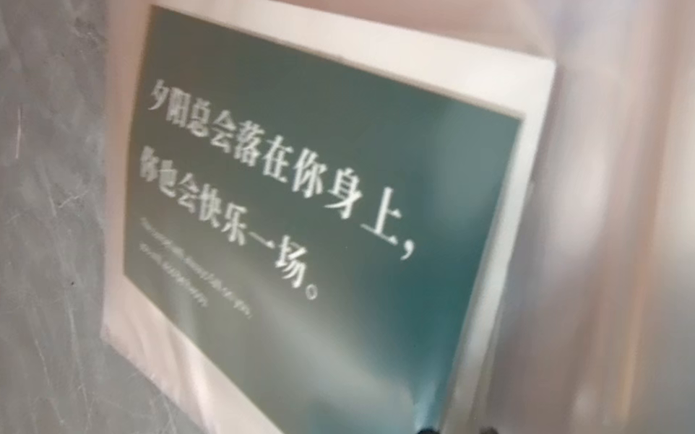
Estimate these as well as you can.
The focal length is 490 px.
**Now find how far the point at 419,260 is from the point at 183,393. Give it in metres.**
0.119 m

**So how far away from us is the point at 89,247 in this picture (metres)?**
0.298 m

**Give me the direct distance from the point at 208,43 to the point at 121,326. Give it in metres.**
0.115 m

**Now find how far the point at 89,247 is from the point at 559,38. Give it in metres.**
0.281 m

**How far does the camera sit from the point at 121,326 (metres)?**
0.216 m

